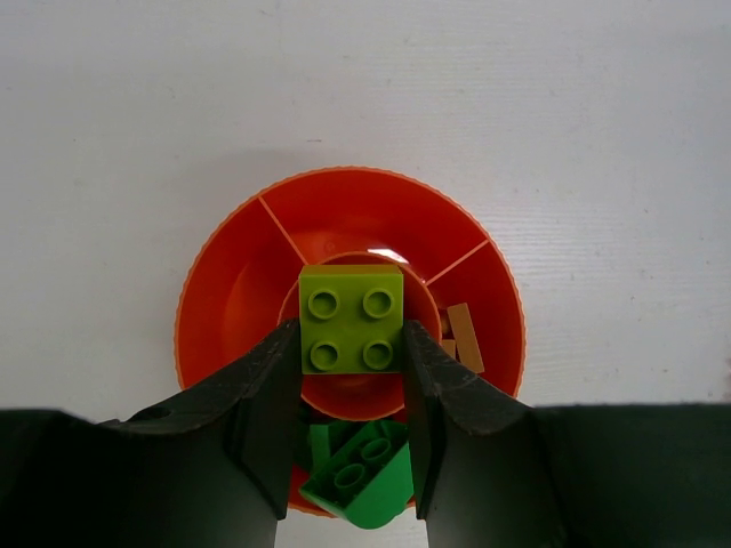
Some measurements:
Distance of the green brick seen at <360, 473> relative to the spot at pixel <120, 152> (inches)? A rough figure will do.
around 10 in
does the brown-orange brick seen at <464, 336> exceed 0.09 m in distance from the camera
yep
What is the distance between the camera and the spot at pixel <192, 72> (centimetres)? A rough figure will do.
around 30 cm
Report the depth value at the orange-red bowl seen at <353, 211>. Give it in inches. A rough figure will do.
around 9 in
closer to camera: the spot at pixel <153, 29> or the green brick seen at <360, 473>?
the green brick seen at <360, 473>
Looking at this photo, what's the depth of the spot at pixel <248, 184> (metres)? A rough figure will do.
around 0.29 m
